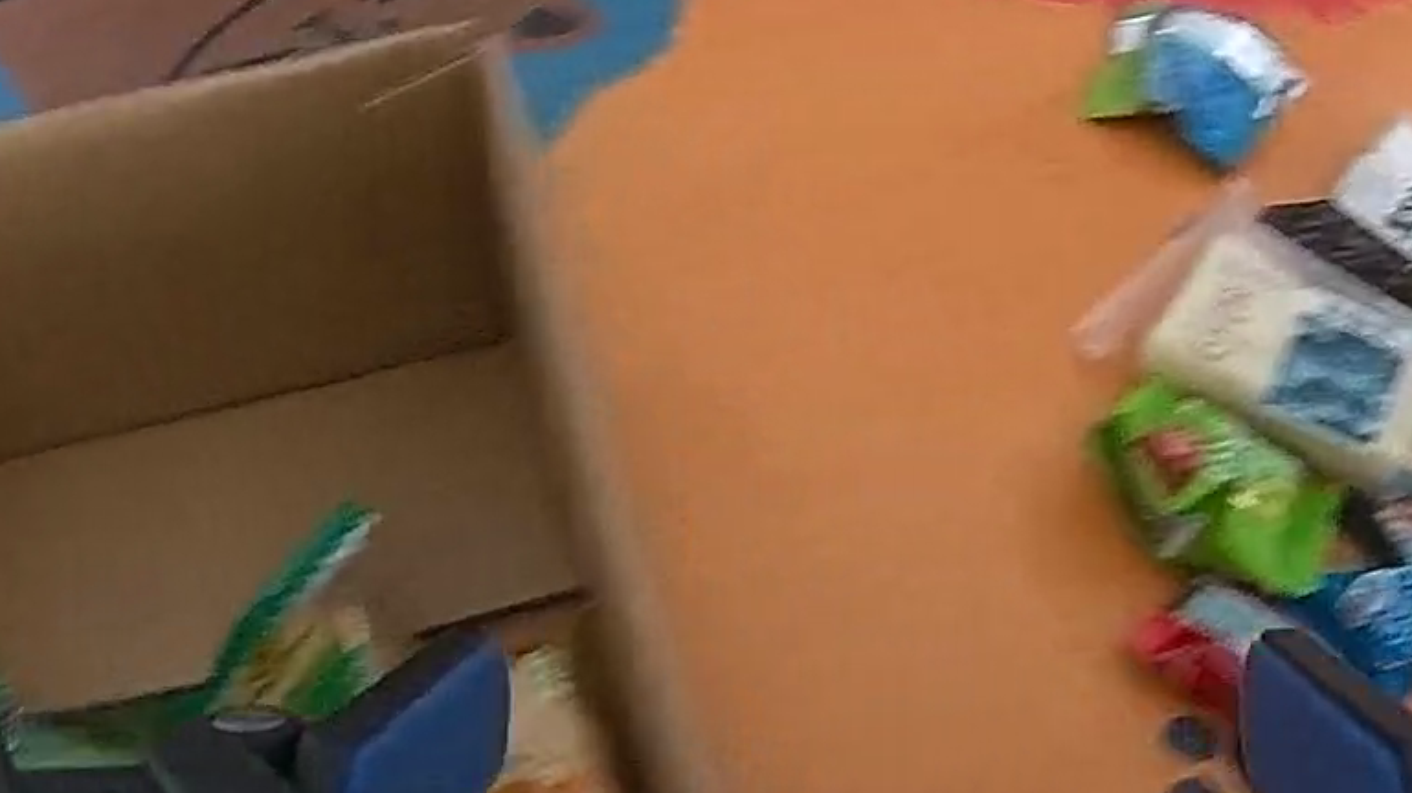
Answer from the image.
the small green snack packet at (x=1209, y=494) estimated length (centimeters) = 6
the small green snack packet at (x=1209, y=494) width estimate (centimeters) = 4
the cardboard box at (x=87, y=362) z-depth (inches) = 11
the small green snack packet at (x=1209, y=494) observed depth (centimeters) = 30
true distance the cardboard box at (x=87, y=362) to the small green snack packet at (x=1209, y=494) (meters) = 0.26
